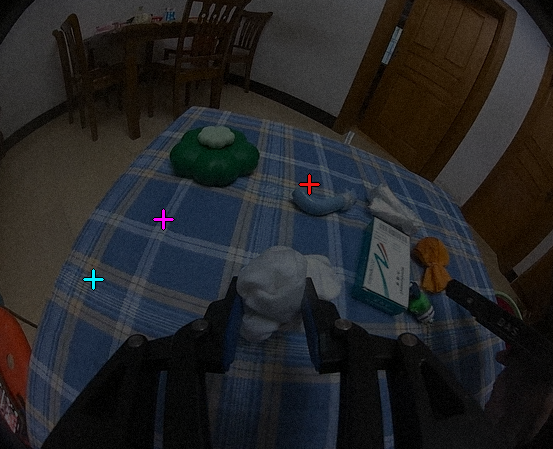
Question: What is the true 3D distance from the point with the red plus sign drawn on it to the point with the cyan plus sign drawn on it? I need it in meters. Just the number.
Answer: 0.24

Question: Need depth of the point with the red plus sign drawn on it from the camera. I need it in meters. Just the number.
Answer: 0.25

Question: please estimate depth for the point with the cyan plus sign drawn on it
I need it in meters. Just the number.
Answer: 0.12

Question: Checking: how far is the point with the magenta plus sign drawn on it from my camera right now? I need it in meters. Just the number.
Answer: 0.17

